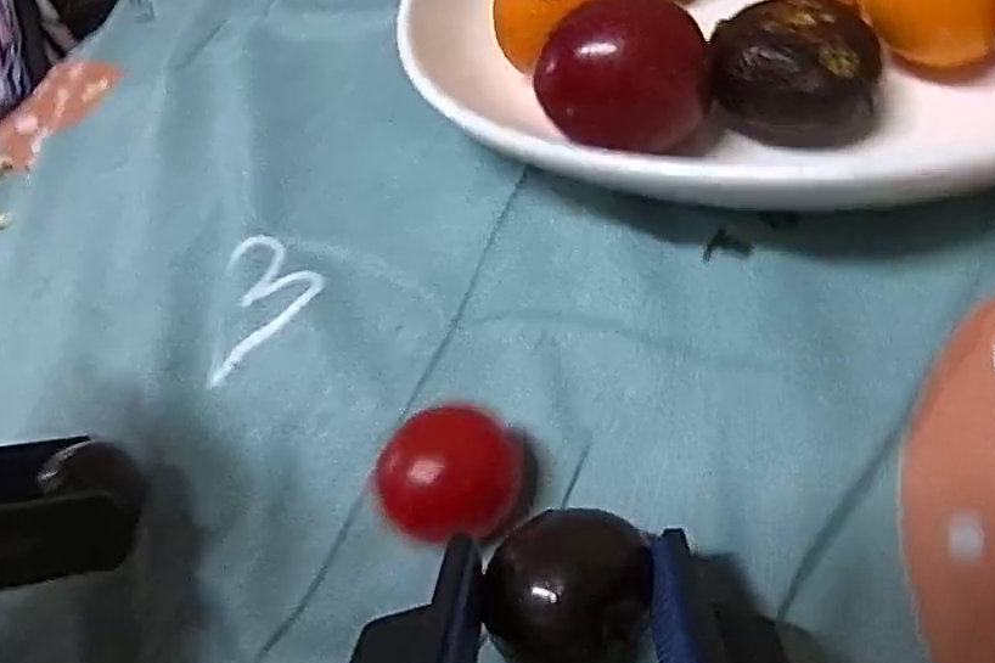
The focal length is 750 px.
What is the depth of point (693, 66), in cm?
15.7
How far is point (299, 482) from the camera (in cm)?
17.2
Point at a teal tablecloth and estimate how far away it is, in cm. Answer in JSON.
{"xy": [702, 327], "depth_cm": 15.8}
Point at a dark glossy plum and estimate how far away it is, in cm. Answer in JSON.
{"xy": [569, 597], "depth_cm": 11.3}
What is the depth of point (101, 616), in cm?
17.1
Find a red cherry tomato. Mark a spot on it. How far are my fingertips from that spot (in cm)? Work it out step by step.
Where the fingertips would meet: pixel (579, 573), depth ≈ 12.9 cm
Red cherry tomato: pixel (448, 473), depth ≈ 14.1 cm
Forward = object depth - fingertip depth = 14.1 - 12.9 = 1.2 cm
Right of the fingertips ≈ -2.5 cm
Down from the fingertips ≈ -1.6 cm
Distance = sqrt(forward^2 + right^2 + down^2) = sqrt(1.2^2 + (-2.5)^2 + (-1.6)^2) = 3.2 cm
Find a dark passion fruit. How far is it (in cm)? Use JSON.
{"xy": [797, 68], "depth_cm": 15.3}
